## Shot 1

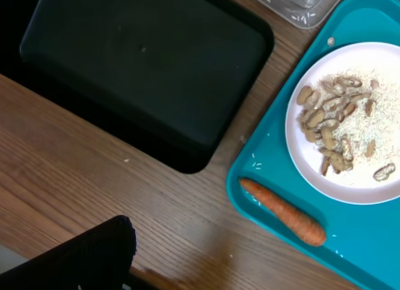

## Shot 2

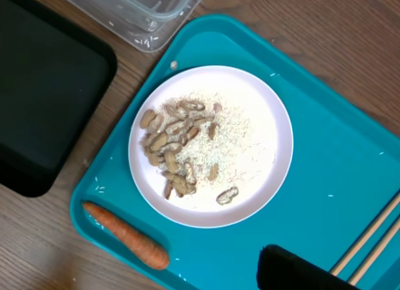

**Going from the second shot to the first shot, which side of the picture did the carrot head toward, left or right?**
right

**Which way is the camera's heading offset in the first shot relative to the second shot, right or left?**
left

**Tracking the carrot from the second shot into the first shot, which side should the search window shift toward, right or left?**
right

